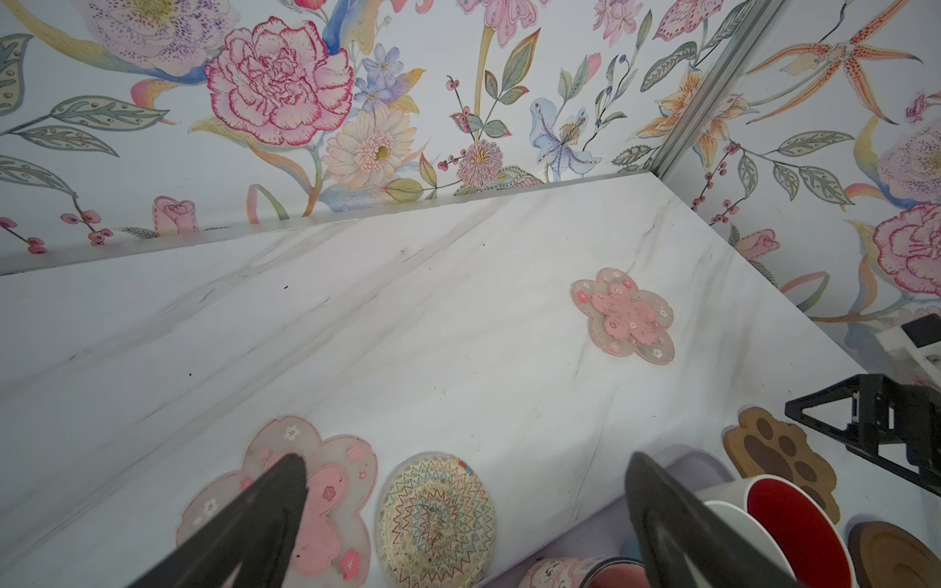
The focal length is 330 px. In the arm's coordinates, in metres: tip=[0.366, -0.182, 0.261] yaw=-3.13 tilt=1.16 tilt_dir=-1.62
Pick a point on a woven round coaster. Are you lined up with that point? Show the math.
Woven round coaster: at (436, 521)
Going straight down, the gripper lands at: (418, 546)
Error right in the image ~ 0.014 m
Error up in the image ~ 0.017 m
Image right, in the arm's axes = (cos(yaw), sin(yaw)) = (cos(-3.13), sin(-3.13)) = (-1.000, -0.012)
Image up, in the arm's axes = (-sin(yaw), cos(yaw)) = (0.012, -1.000)
Move = error right * image right + error up * image up = 0.014 * (-1.000, -0.012) + 0.017 * (0.012, -1.000) = (-0.014, -0.017) m
Goal = tip + move = (0.366, -0.182) + (-0.014, -0.017) = (0.352, -0.199) m
Distance to move = sqrt((-0.014)**2 + (-0.017)**2) = 0.022 m
Lined up (within 0.02 m)? 0.022 >= 0.02, so no
